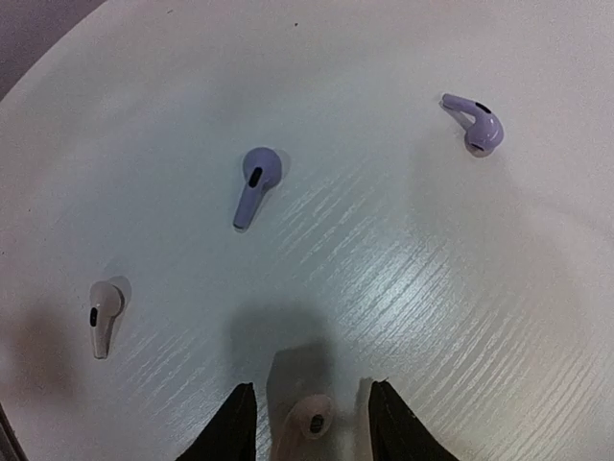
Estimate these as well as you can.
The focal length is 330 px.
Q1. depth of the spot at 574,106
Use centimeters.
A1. ~12.8 centimeters

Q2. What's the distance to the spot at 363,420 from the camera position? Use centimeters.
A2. ~10.0 centimeters

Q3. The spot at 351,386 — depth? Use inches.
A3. ~4.1 inches

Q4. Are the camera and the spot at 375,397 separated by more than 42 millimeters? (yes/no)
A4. yes

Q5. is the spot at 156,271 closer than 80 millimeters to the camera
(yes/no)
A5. no

